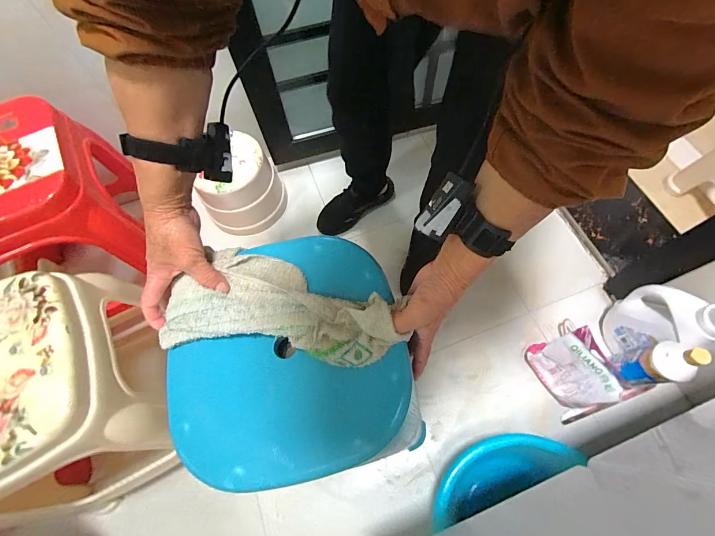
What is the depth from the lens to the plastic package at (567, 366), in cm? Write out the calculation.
Opposite edges: (558, 336), (609, 404)
True span parallel to the image plane ≈ 19.0 cm
Span in pixels = √((609 - 558)² + (404 - 336)²) = 85 px
Focal length ≈ 340 px
Depth = focal length × true span / span in pixels = 340 × 19.0 / 85 = 76.0 cm
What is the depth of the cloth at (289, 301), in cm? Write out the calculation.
Opposite edges: (165, 312), (406, 336)
True span parallel to the image plane ≈ 29.1 cm
Span in pixels = √((406 - 165)² + (336 - 312)²) = 242 px
Depth = focal length × true span / span in pixels = 340 × 29.1 / 242 = 40.9 cm
